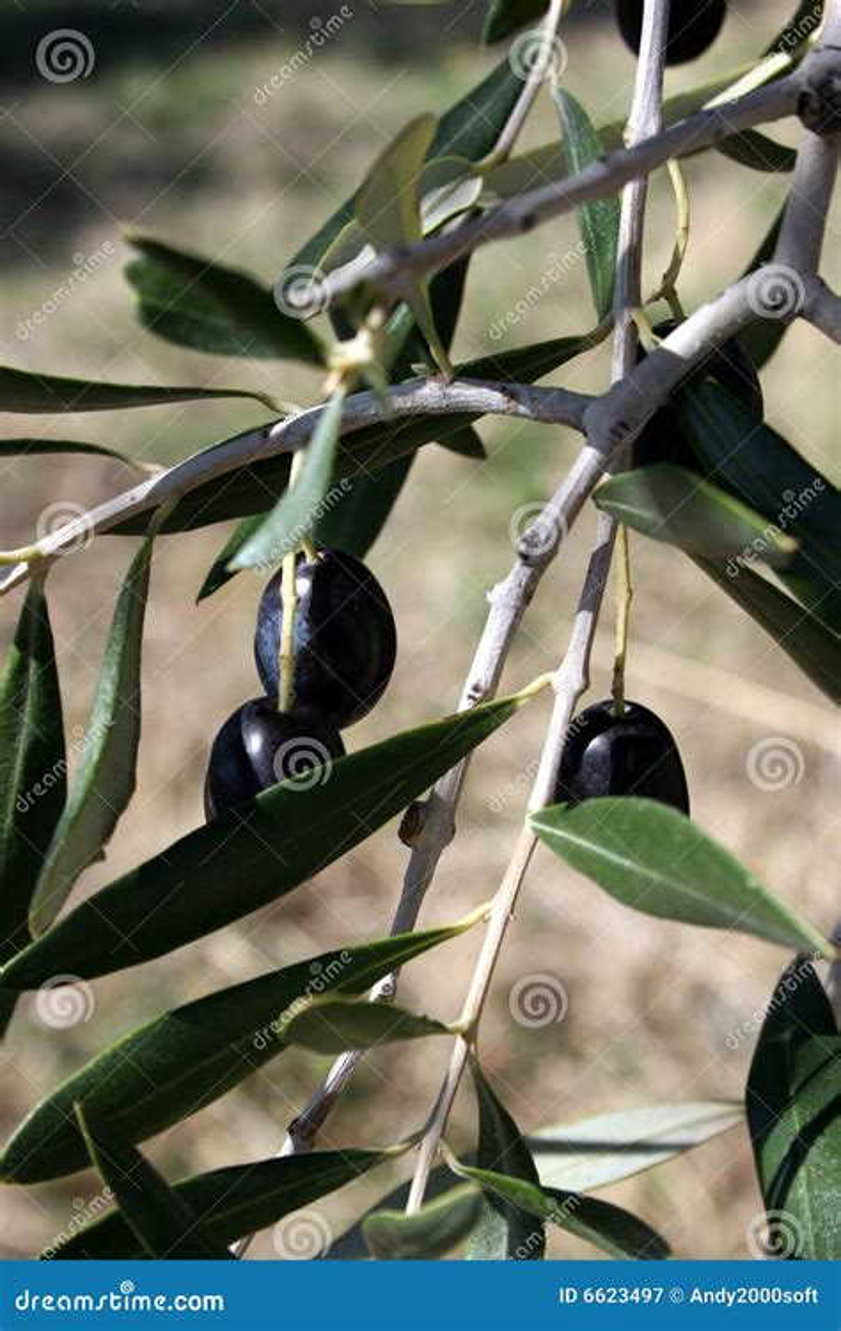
Can you estimate how long the olive stem at 621,616 is? Reply in plain English. Answer: I'd put the olive stem at 621,616 at 23 mm.
width of the ripe black olive at 330,636? Reply in plain English. Answer: It's about 18 mm across.
What does the narrow leaf at 100,753 measure lengthwise? Reply in plain English. Answer: My estimate is 44 mm.
Could you work out the distance between the olive stem at 621,616 and the narrow leaf at 100,753? Reply in plain English. Answer: It comes to 68 mm.
Determine the length of the dark green leaf at 359,442. Reply in plain English. Answer: Approximately 63 mm.
